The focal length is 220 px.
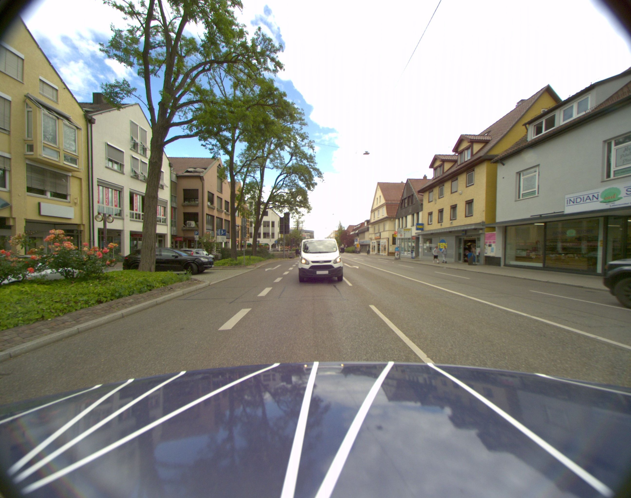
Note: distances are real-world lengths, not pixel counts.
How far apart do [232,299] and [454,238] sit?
22.5 m

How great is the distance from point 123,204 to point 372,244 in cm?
4443

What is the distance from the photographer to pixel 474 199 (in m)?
19.3

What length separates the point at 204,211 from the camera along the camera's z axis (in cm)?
3085

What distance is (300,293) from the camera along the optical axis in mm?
8072

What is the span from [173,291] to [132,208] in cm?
2271

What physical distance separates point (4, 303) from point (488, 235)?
24.1 metres

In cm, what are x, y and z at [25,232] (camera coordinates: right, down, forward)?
(-1777, -115, 1351)

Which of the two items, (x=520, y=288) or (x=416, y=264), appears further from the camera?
(x=416, y=264)

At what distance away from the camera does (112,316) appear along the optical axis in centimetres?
530

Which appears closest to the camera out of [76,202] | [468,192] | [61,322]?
[61,322]

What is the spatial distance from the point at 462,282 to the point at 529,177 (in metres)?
10.3

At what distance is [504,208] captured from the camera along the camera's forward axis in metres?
16.2

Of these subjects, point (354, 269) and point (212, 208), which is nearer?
point (354, 269)

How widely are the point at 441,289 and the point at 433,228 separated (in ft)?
65.4

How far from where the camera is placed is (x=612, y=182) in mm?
10401

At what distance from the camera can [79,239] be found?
1923cm

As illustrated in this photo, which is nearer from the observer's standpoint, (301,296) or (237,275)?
(301,296)

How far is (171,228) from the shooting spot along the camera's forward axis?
27276 millimetres

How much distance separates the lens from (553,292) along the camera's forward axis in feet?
27.6

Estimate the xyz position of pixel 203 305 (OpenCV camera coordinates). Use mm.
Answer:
(-3472, 1646, 6823)

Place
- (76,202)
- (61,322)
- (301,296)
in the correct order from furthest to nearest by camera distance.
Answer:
1. (76,202)
2. (301,296)
3. (61,322)

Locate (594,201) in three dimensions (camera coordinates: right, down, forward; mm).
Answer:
(12785, -2287, 10194)
